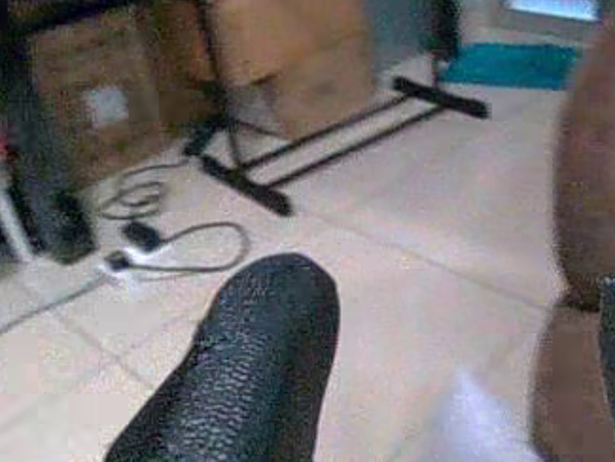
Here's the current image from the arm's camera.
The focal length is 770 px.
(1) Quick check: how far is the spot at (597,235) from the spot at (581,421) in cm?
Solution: 17.8 centimetres
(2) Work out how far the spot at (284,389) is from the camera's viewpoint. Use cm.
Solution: 6.9 centimetres
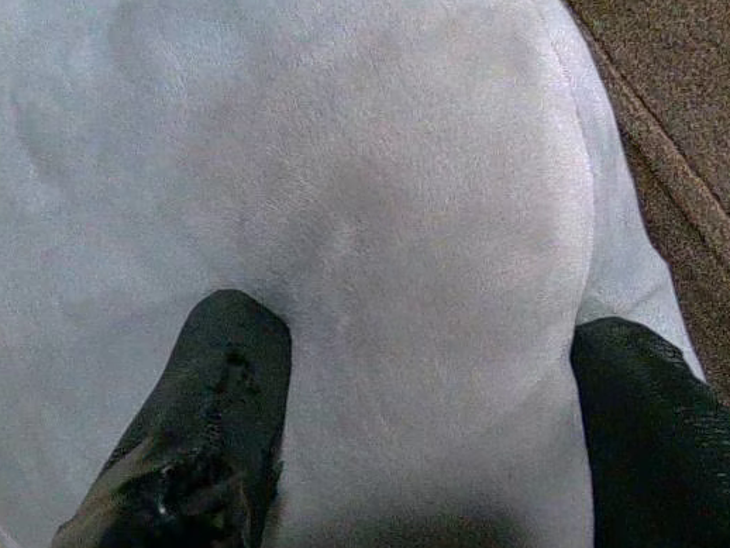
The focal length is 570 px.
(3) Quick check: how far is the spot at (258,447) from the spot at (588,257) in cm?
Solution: 5.4 centimetres
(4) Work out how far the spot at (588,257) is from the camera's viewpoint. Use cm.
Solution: 8.3 centimetres
